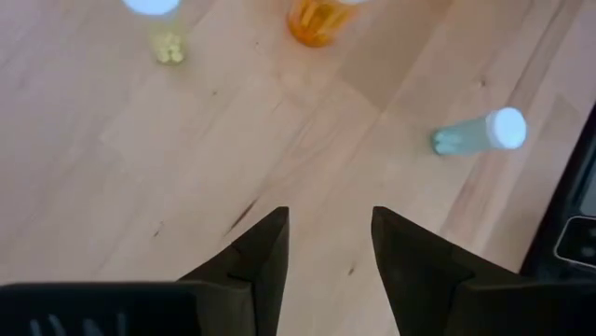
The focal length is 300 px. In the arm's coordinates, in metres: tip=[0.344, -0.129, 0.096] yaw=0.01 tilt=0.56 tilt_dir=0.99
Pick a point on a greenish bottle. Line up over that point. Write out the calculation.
Greenish bottle: at (479, 133)
Where the gripper would land: (266, 214)
Offset right in the image ≈ 0.130 m
Offset up in the image ≈ 0.053 m
Image right, in the arm's axes = (cos(yaw), sin(yaw)) = (cos(0.01), sin(0.01)) = (1.000, 0.010)
Image up, in the arm's axes = (-sin(yaw), cos(yaw)) = (-0.010, 1.000)
Move = offset right × image right + offset up × image up = 0.130 × (1.000, 0.010) + 0.053 × (-0.010, 1.000) = (0.129, 0.054) m
Target = tip + move = (0.344, -0.129) + (0.129, 0.054) = (0.473, -0.075) m
Distance to move = √(0.129² + 0.054²) = 0.140 m
Lined up to begin with (within 0.02 m)? 0.140 ≥ 0.02, so no
